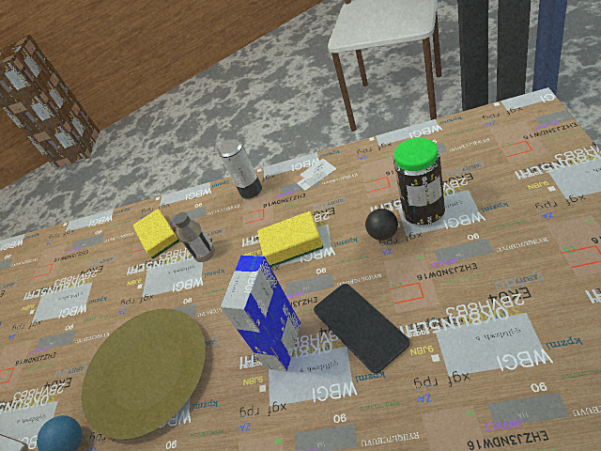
Measured from the camera, the closer of the sponge at [289, 239] and the ball at [59, 434] is the ball.
The distance from the camera to the bottle at [193, 238] is 91.0 centimetres.
Between pixel [16, 250] and the box at [261, 312], the more distant from the lens is pixel [16, 250].
